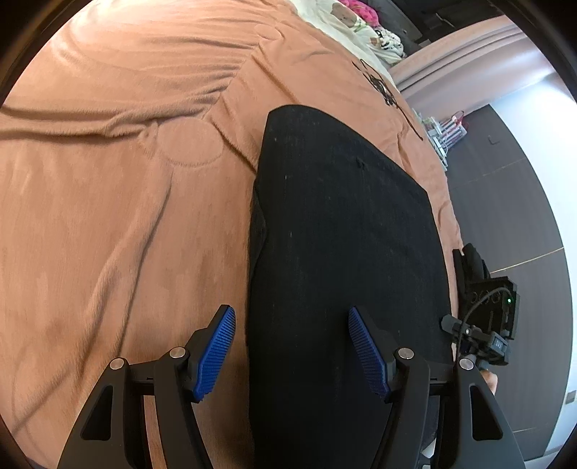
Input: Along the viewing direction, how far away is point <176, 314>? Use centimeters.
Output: roughly 10.1 centimeters
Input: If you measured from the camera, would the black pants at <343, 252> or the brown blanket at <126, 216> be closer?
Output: the brown blanket
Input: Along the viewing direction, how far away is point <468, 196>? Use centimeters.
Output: roughly 110.1 centimeters
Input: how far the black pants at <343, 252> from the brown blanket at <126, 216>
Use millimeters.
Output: roughly 126 millimeters
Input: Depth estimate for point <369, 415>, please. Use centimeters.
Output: roughly 10.3 centimeters
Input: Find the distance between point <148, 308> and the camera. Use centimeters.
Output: roughly 9.2 centimeters
